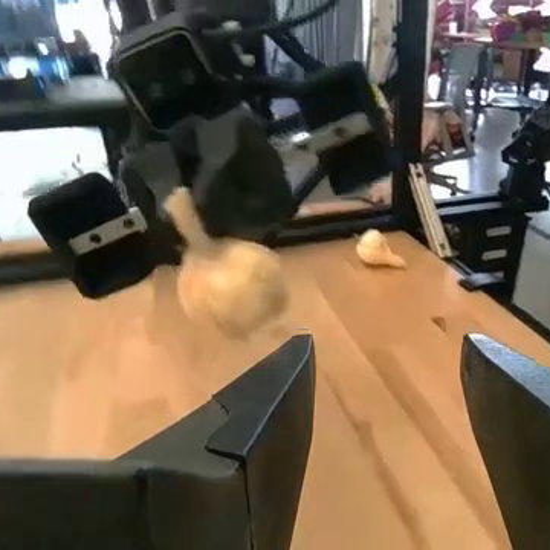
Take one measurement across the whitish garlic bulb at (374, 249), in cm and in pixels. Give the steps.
Physical size ≈ 5.5 cm
Edge pixels: (362, 234), (387, 266)
Size in pixels = √((387 − 362)² + (266 − 234)²) = 41 px
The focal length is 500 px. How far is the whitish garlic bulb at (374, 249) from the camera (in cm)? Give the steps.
Distance from the camera = focal length × physical size / size in pixels = 500 × 5.5 / 41 = 67.1 cm
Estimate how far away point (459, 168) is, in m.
3.362
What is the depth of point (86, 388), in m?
0.449
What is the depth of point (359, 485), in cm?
35.3
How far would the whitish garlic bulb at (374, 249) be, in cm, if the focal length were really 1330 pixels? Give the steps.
Distance from the camera = focal length × physical size / size in pixels = 1330 × 5.5 / 41 = 178.4 cm
